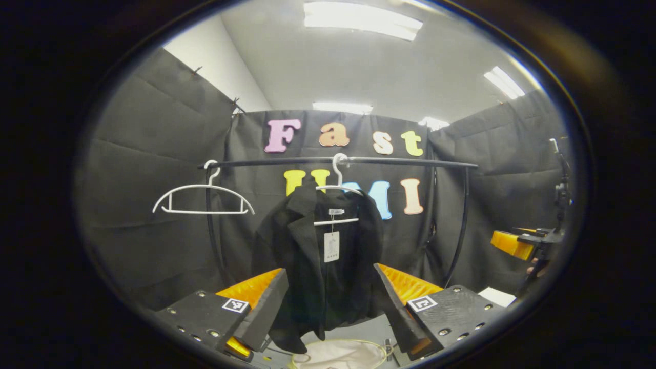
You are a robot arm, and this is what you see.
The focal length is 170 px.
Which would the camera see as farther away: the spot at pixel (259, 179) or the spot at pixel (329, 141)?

the spot at pixel (329, 141)

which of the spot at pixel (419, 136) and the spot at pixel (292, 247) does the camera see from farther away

the spot at pixel (419, 136)

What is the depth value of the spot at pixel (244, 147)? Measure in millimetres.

1274 millimetres

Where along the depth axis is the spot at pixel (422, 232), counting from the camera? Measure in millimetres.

1178 millimetres

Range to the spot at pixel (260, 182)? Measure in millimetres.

1168 millimetres

